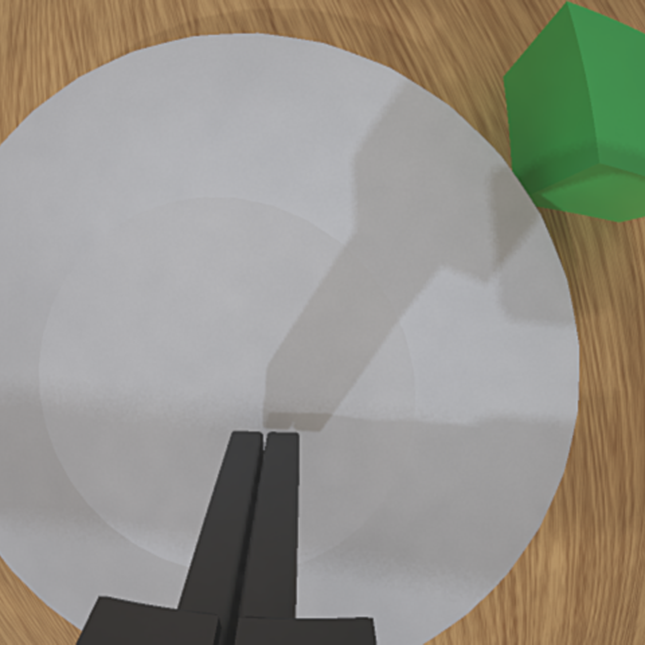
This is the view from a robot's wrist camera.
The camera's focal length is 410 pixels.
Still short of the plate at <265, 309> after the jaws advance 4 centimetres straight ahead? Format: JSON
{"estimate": false}

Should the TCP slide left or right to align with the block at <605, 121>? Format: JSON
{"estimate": "right"}

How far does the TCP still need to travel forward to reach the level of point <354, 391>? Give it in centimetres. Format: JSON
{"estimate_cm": 1.2}

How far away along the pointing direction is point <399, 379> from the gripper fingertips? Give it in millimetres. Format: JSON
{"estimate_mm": 13}

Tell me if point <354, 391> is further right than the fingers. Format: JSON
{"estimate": true}

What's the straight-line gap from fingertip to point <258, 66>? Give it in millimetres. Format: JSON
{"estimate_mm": 109}

